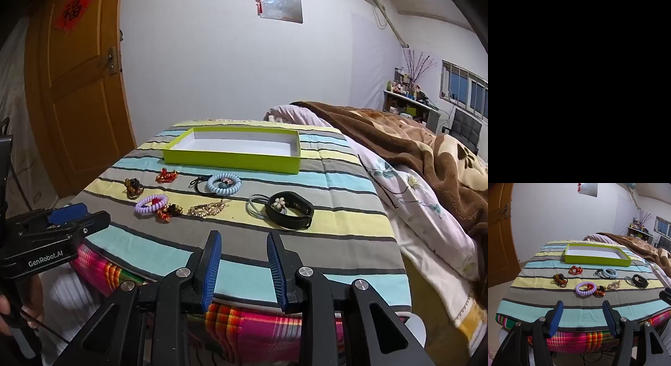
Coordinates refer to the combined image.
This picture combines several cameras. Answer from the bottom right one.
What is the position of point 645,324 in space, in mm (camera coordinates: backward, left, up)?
(-56, -66, -49)

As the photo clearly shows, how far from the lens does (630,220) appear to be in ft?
6.06

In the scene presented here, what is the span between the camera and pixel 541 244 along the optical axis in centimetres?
122.8

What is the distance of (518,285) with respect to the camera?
214 millimetres

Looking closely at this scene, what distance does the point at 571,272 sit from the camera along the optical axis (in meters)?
0.27

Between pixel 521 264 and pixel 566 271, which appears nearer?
pixel 566 271

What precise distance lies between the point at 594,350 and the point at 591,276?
20.4 centimetres

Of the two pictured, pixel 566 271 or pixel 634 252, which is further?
pixel 634 252

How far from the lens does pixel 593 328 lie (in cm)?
13.5

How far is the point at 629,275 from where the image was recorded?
28.7 cm

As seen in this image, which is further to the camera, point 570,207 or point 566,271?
point 570,207

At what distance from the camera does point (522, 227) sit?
3.033 ft

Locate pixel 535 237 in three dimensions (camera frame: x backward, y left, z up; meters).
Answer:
(-1.115, 0.670, 0.581)

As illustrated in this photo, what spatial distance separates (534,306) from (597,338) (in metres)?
0.15

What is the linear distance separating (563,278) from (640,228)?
9.387 ft

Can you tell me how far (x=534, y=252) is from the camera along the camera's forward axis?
1248mm

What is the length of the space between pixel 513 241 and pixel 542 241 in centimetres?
54.4
